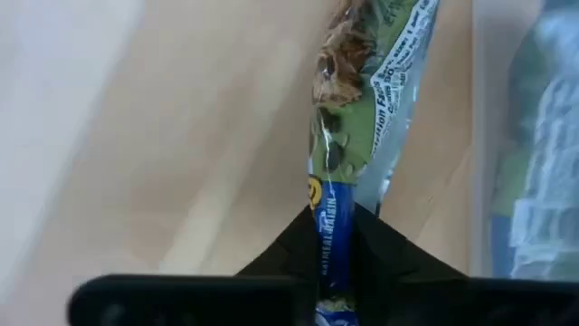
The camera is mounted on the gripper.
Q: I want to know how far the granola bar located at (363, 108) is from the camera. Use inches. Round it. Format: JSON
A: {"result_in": 3}
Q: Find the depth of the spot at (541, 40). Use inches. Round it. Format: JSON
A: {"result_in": 5}
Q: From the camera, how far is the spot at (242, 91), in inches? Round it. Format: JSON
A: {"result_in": 4}
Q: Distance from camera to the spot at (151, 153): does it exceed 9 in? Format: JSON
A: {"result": false}
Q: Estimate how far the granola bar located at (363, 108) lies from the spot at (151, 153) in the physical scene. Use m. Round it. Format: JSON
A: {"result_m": 0.08}
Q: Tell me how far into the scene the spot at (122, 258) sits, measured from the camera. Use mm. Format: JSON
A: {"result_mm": 113}
